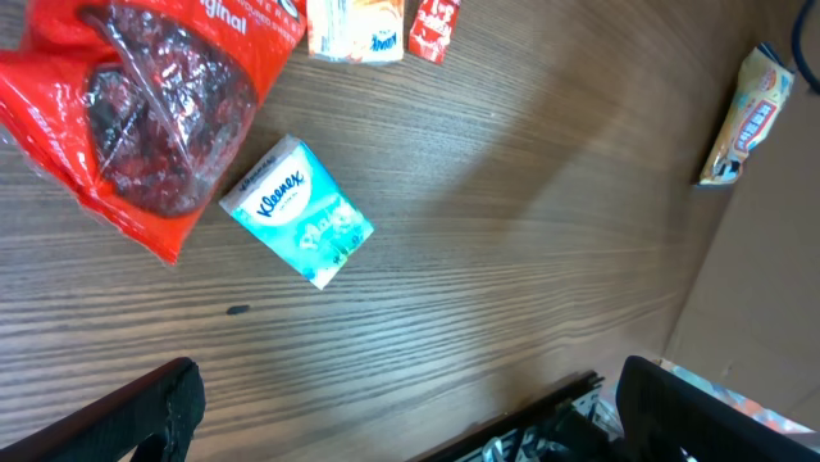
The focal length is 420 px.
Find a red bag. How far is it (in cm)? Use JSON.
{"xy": [137, 77], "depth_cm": 13.7}
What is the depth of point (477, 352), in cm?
43.4
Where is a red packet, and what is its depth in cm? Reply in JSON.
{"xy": [433, 25], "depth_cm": 25.9}
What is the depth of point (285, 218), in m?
0.213
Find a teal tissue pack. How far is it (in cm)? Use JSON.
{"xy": [288, 204], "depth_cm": 21.1}
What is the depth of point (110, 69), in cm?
13.8
